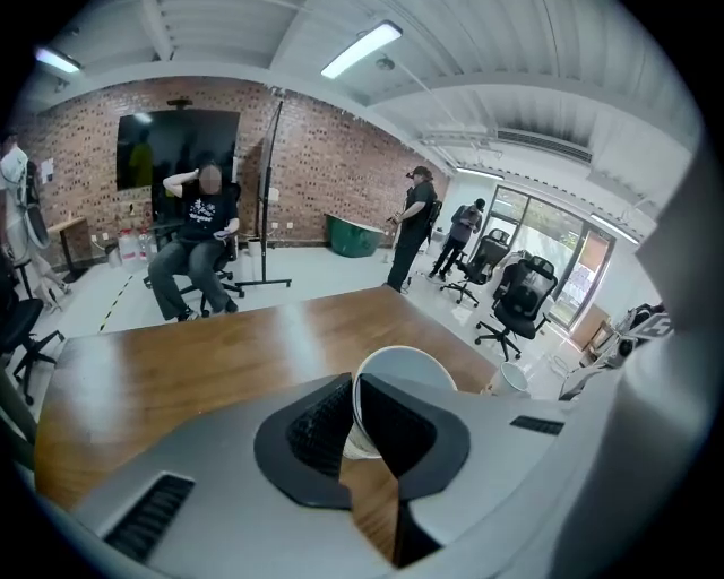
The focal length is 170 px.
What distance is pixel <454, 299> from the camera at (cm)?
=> 254.9 cm.
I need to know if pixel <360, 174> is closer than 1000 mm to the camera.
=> No.
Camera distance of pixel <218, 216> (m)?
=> 1.090 m.
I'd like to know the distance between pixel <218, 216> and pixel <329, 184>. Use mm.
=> 2125 mm.
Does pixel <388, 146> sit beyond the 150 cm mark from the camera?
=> Yes.
